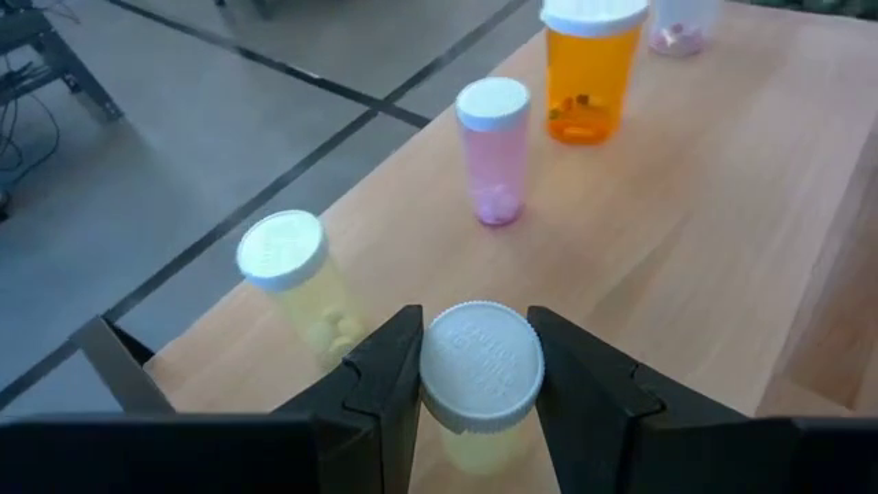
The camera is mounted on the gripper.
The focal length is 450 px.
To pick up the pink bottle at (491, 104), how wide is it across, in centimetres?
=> 2.5 cm
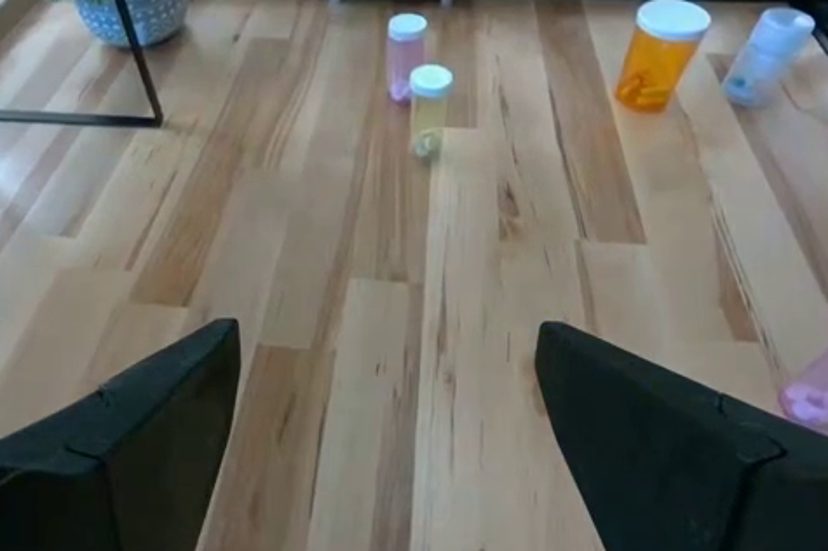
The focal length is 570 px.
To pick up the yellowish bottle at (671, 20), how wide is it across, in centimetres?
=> 4.1 cm
